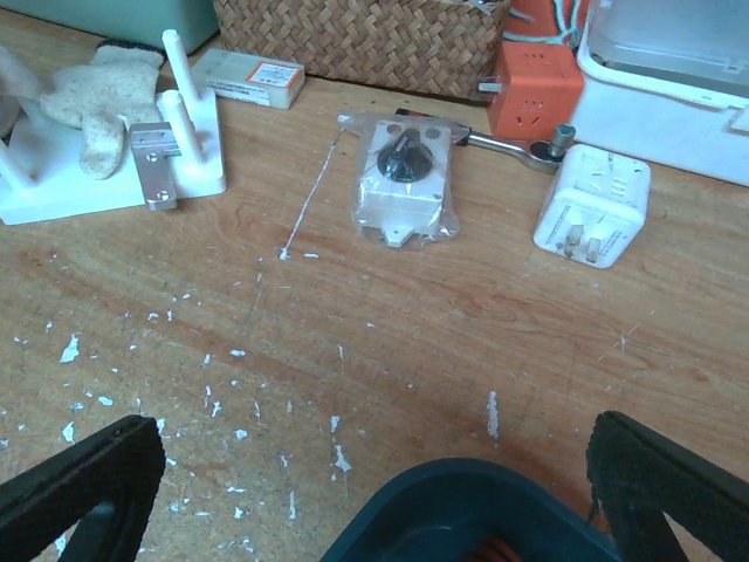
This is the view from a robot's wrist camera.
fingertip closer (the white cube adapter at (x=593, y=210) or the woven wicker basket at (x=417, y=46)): the white cube adapter
